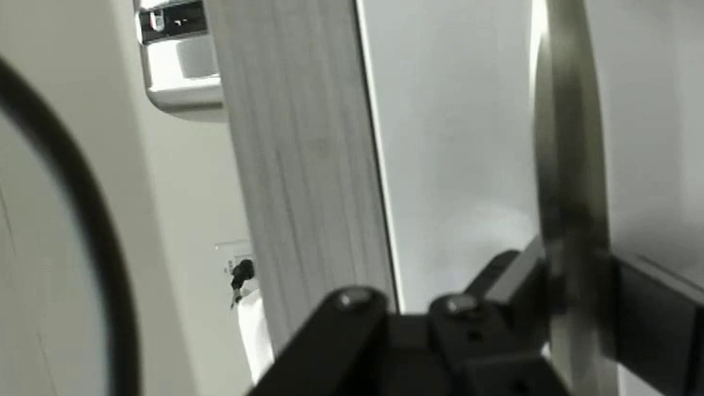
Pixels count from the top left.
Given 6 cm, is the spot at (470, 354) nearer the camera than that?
nope
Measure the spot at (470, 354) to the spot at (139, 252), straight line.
83.6 cm
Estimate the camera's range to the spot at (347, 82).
18.4 cm
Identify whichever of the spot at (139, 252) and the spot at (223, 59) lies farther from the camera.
the spot at (139, 252)
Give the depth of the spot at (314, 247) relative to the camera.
19.7 cm
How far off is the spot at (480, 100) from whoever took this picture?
17.9 cm
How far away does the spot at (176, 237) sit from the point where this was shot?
89.3 cm
